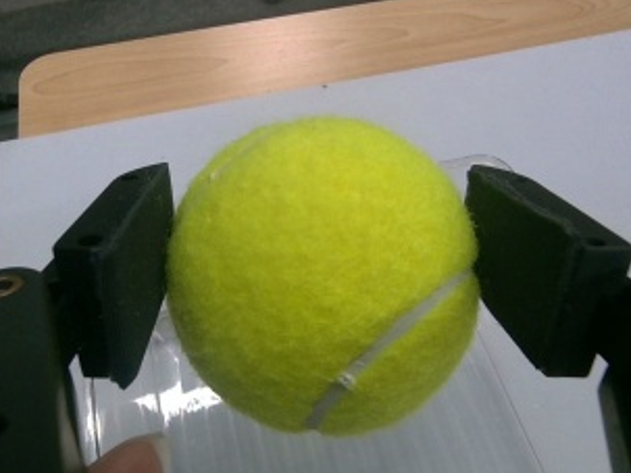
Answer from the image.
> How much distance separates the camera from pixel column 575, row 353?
3.2 inches, roughly.
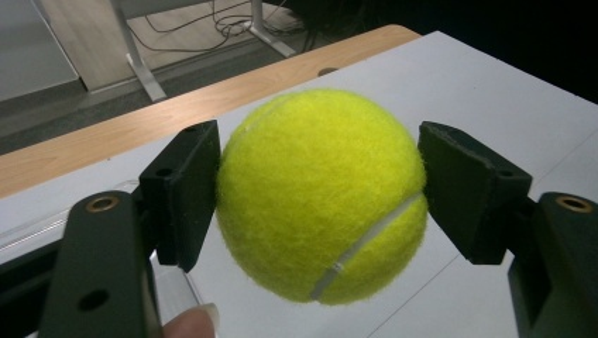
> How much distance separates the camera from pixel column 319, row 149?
2.6 inches, roughly.
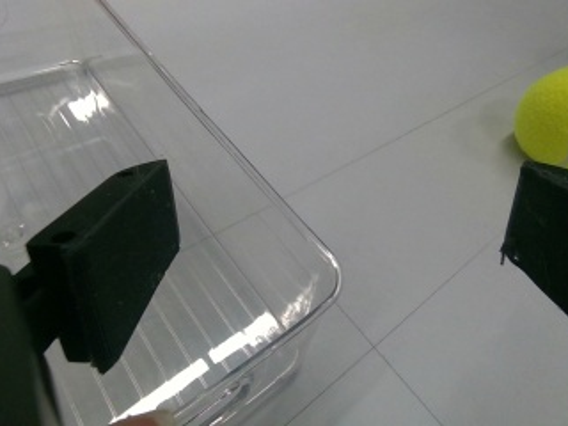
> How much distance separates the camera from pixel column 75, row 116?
9.5 inches, roughly.
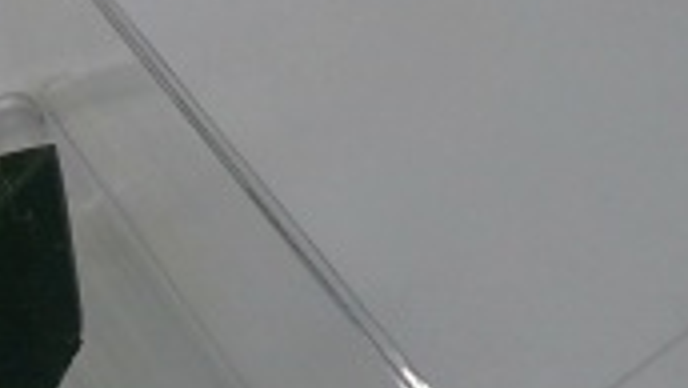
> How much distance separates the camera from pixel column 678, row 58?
12.2 inches, roughly.
